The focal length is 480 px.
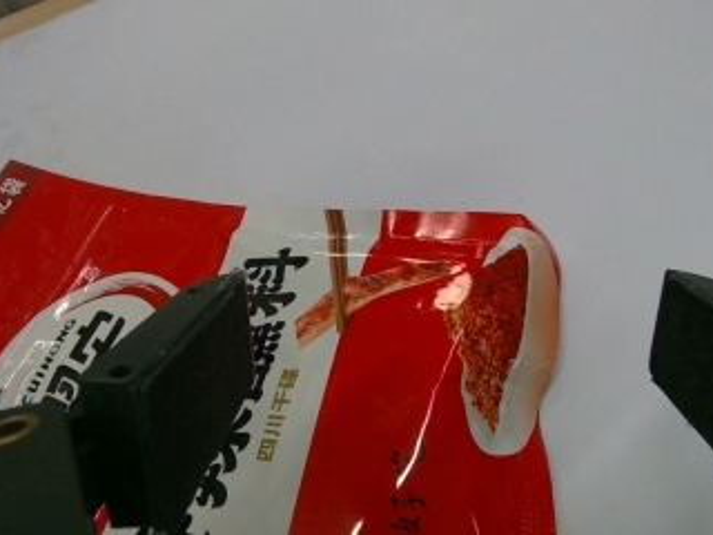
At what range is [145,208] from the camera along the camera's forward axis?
0.20 meters

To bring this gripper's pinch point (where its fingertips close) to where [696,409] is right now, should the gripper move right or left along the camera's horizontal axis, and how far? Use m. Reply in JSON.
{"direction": "right", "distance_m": 0.038}

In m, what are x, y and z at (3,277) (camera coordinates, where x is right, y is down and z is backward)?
(-0.128, 0.004, -0.185)

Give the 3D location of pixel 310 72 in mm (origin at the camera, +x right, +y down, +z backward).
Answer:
(-23, -100, -249)

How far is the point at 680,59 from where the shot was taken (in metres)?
0.21

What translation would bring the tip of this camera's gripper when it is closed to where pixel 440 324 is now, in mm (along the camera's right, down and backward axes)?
(4, 10, -27)

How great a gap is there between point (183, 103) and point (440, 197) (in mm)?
147

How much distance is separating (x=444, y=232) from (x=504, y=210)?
0.03 meters

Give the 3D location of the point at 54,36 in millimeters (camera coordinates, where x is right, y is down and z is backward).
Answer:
(-186, -143, -313)

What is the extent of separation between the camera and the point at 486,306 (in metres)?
0.14

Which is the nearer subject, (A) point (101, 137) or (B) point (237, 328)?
(B) point (237, 328)

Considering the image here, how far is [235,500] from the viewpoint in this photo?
0.13m

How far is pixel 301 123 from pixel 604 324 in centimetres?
15.7

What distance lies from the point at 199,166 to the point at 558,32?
0.19 meters

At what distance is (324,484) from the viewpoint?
0.12 metres

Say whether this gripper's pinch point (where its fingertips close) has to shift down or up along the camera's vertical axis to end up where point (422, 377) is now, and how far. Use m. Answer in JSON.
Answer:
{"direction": "down", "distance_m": 0.024}

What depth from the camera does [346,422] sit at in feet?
0.42

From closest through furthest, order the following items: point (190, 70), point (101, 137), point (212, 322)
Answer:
point (212, 322) < point (101, 137) < point (190, 70)

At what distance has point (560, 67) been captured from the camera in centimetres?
21.9

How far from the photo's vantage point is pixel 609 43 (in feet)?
0.73

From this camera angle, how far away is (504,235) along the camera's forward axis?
0.516 feet

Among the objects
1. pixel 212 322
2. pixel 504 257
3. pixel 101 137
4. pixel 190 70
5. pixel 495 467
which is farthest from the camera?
pixel 190 70

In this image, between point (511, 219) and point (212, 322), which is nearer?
point (212, 322)

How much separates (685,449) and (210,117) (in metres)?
0.23

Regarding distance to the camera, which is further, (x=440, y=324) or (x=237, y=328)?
(x=440, y=324)

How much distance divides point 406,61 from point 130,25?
181 millimetres

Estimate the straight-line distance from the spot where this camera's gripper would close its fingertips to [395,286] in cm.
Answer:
4.1
